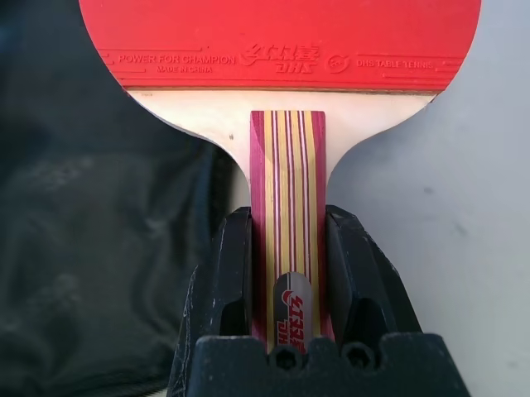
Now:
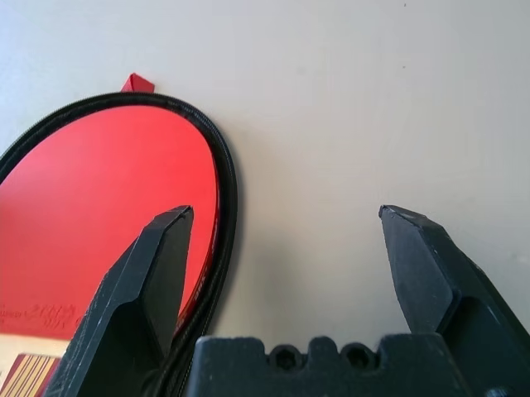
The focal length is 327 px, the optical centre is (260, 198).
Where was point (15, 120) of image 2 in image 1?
out of view
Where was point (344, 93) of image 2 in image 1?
out of view
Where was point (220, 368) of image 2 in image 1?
on the gripper
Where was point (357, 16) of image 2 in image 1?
out of view
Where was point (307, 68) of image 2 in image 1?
out of view
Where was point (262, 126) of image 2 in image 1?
out of view
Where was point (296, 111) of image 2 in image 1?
out of view
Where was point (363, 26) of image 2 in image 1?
out of view
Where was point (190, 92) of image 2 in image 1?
out of view
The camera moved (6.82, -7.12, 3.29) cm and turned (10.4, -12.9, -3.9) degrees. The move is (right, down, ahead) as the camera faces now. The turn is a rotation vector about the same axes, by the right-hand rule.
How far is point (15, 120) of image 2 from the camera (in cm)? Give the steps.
Same point in image 1: out of view, so can't triangulate
Depth by eye ≈ 25.7 cm
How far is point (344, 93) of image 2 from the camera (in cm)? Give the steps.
Same point in image 1: out of view, so can't triangulate
Depth by eye ≈ 20.6 cm
